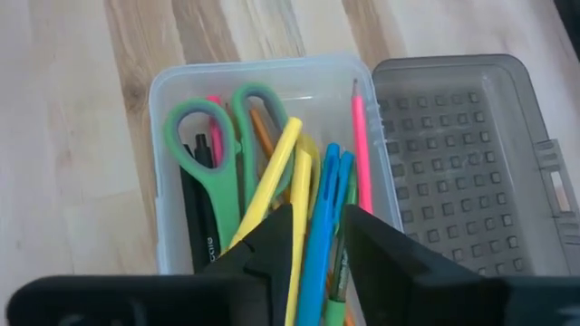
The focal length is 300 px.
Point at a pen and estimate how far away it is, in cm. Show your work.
Pixel: (337, 166)
Opposite edges: (309, 232), (332, 237)
Span in pixels = √((332 − 309)² + (237 − 232)²) = 24 px
Actual span ≈ 1.4 cm
Depth = focal length × actual span ÷ span in pixels = 300 × 1.4 ÷ 24 = 17.5 cm
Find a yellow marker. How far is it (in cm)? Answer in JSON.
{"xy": [258, 205], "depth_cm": 16.5}
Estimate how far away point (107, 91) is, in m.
0.190
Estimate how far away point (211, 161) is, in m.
0.189
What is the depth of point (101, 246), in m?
0.173
